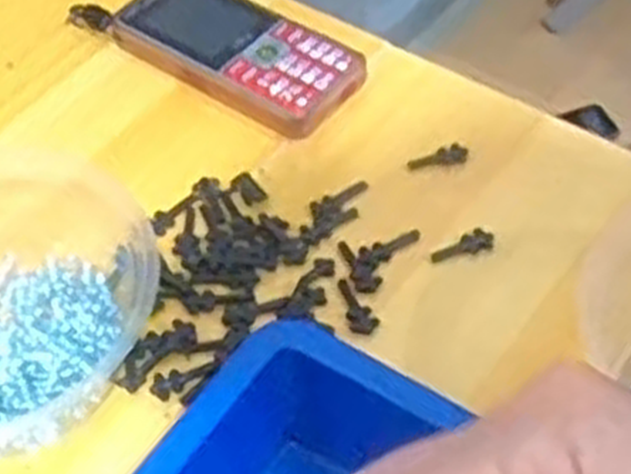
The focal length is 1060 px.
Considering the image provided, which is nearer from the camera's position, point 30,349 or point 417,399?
point 417,399

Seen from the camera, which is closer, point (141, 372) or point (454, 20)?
point (141, 372)

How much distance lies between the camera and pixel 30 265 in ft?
1.48

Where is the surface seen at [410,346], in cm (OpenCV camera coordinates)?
(3.9, 4.5, 43.7)

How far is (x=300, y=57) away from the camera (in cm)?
52.5

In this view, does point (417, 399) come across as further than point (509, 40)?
No

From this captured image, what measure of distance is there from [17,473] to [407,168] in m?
0.23

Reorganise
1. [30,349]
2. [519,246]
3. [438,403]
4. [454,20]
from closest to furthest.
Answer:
1. [438,403]
2. [30,349]
3. [519,246]
4. [454,20]

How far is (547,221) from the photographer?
0.48 m

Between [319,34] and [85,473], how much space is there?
25.4 centimetres

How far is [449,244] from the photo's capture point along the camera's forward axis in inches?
18.51

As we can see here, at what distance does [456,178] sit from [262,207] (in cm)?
9.1

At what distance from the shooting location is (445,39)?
4.232ft

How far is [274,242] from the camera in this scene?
467mm

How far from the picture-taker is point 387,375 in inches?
14.05

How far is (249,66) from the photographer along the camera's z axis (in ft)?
1.71

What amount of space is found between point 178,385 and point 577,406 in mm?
222

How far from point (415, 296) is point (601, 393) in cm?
22.4

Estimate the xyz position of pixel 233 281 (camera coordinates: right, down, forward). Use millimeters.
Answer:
(-35, 19, 455)

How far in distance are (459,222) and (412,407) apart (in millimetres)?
146

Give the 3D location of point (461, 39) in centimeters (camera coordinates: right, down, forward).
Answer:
(17.5, -23.8, 130.7)

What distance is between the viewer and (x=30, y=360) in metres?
0.40

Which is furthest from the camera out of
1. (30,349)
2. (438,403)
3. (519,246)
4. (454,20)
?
(454,20)
